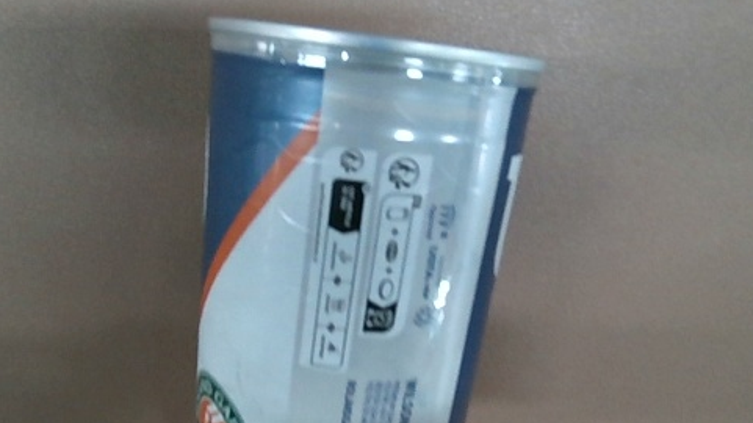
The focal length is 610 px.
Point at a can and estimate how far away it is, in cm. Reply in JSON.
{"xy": [367, 151], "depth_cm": 11.2}
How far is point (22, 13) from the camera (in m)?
0.170
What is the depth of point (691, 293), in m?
0.199
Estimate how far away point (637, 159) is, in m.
0.183
